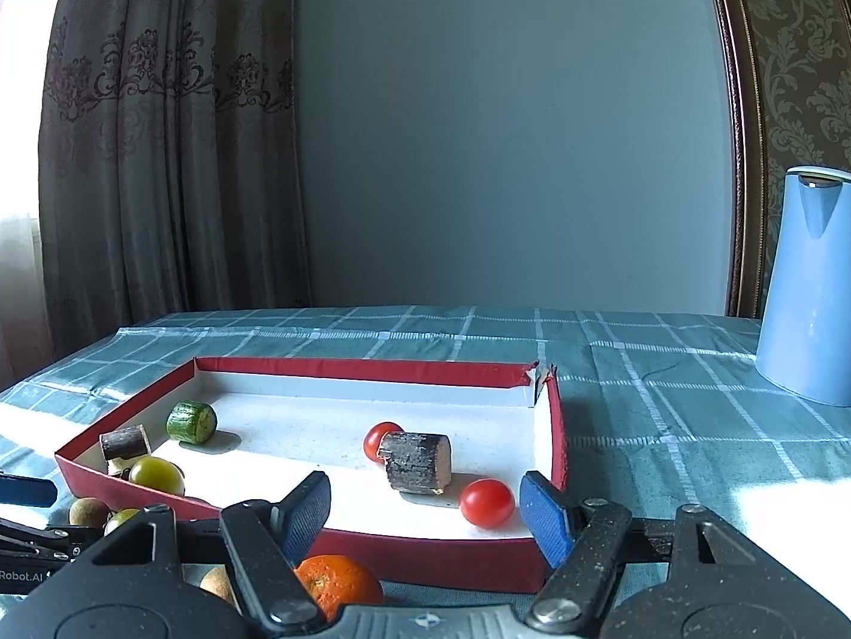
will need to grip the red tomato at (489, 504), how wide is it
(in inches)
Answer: 1.0in
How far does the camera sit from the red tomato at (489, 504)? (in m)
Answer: 0.217m
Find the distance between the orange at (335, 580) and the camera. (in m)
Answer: 0.158m
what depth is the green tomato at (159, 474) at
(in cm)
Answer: 22.6cm
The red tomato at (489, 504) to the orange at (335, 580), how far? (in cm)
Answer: 9.0cm
